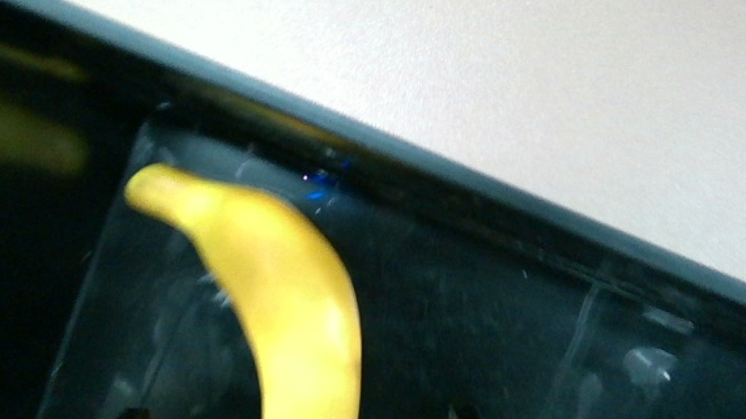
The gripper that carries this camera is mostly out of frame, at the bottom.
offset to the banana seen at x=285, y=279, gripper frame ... Left by 0 cm, then up by 5 cm, then back by 1 cm
